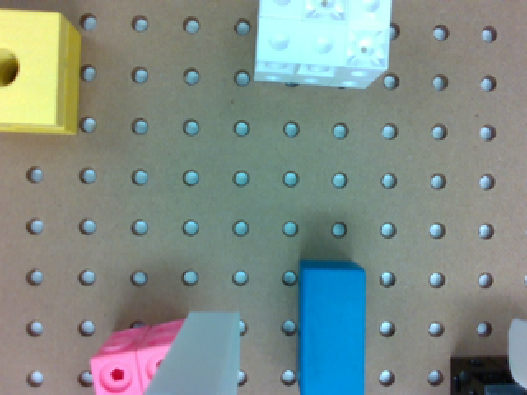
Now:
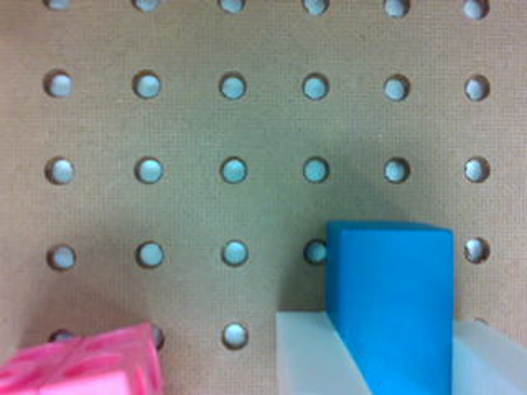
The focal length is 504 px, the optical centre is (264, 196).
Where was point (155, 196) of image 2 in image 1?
[194, 243]
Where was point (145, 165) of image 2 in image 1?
[188, 224]
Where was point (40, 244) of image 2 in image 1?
[127, 270]
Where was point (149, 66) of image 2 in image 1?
[192, 167]
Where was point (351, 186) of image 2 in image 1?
[311, 239]
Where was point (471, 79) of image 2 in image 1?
[385, 176]
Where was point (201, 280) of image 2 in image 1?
[220, 294]
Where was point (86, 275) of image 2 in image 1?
[153, 289]
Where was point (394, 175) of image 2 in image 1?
[337, 232]
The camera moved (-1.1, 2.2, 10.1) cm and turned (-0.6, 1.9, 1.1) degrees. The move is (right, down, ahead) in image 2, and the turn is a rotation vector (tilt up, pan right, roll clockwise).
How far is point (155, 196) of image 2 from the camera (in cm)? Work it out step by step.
Match in image 1: (194, 243)
Lens distortion: small
Corrected for the turn = (194, 243) rotated by (0.6, -1.9, -1.1) degrees = (178, 239)
Parallax in y = 239 - 196 = 43 px
Pixels from centre = 239 - 196 = 43 px
Depth = (focal length × move down - pixels from centre × move ahead) / parallax = (504 × 2.2 - 43 × 10.1) / 43 = (1108.8 - 434.3) / 43 = 674.5 / 43 = 15.7 cm
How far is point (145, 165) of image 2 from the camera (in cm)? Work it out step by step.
Match in image 1: (188, 224)
Lens distortion: small
Corrected for the turn = (188, 224) rotated by (0.6, -1.9, -1.1) degrees = (171, 220)
Parallax in y = 220 - 165 = 55 px
Pixels from centre = 220 - 196 = 24 px
Depth = (focal length × move down - pixels from centre × move ahead) / parallax = (504 × 2.2 - 24 × 10.1) / 55 = (1108.8 - 242.4) / 55 = 866.4 / 55 = 15.8 cm
